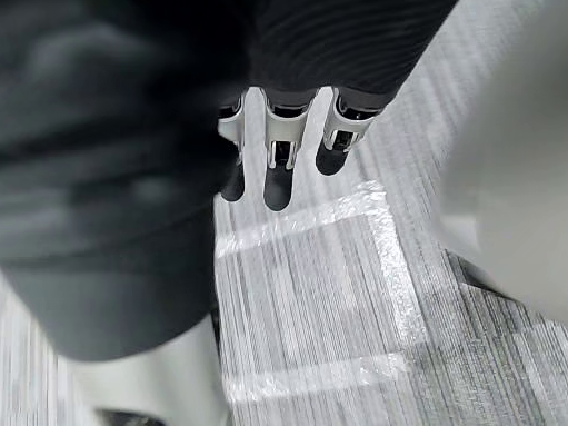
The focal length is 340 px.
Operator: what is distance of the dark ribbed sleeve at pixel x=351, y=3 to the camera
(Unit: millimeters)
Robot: 57 millimeters
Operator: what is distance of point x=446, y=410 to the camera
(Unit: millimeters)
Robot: 461 millimeters
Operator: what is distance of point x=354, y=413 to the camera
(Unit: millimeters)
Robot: 494 millimeters
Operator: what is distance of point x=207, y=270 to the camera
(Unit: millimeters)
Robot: 63 millimeters
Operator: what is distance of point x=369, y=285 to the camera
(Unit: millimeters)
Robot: 526 millimeters
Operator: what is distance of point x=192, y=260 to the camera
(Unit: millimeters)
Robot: 58 millimeters
